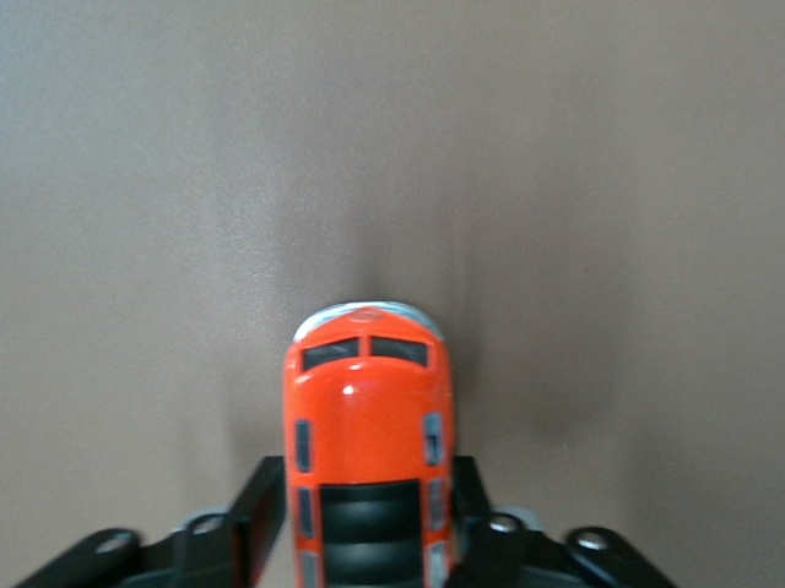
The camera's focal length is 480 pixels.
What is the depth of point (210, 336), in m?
0.167
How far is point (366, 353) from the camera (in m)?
0.126
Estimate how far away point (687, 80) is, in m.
0.166
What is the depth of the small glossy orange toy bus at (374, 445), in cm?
13.2
